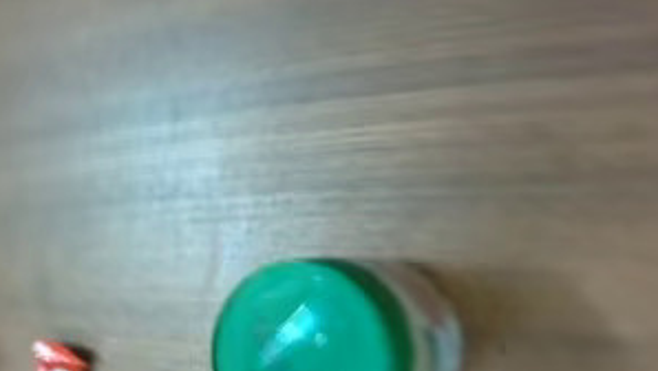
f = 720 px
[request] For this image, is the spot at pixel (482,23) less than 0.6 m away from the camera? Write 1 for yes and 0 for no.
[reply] 1
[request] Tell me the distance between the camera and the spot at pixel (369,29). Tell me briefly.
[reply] About 0.324 m from the camera.
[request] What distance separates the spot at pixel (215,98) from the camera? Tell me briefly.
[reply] 0.353 m.
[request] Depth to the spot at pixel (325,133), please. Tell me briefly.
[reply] The camera is 0.327 m from the spot at pixel (325,133).
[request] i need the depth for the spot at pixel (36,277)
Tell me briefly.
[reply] 0.391 m from the camera.
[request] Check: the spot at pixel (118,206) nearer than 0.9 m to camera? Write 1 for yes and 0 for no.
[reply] 1
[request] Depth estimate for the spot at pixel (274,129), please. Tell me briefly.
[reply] It's roughly 0.338 m from the lens.
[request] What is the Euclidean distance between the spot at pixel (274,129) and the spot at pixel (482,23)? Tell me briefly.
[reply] 0.100 m or so.
